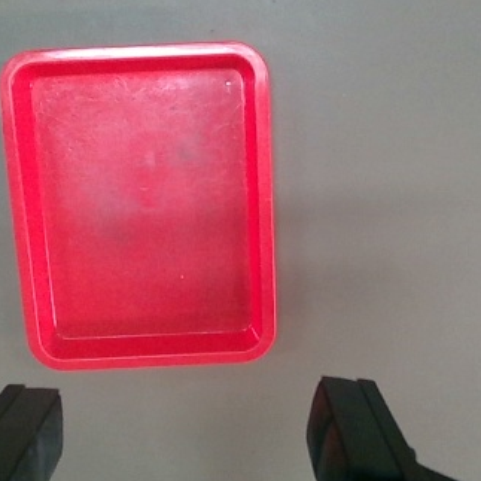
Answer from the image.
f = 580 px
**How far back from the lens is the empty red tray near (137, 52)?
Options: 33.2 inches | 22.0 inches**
22.0 inches

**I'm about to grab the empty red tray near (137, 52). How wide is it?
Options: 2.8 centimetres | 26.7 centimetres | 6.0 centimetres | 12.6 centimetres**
26.7 centimetres

